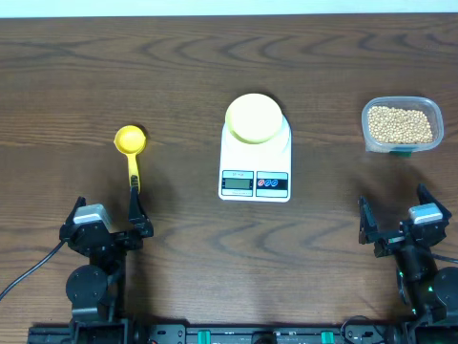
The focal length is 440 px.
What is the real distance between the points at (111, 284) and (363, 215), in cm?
42.6
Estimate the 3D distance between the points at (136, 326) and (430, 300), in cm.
45.1
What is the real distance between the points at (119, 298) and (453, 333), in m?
0.497
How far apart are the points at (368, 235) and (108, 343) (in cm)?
42.6
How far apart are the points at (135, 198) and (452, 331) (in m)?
0.529
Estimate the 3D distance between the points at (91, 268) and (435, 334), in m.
0.502
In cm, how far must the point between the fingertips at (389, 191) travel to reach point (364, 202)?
5.4
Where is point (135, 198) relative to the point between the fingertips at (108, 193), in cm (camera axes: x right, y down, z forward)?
5.3, 0.7, -3.0
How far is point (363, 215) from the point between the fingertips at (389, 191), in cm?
6.2
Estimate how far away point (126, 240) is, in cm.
69.8
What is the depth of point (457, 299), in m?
0.578
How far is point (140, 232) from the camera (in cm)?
73.2
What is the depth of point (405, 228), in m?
0.688
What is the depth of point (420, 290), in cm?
63.5
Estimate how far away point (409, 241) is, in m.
0.681
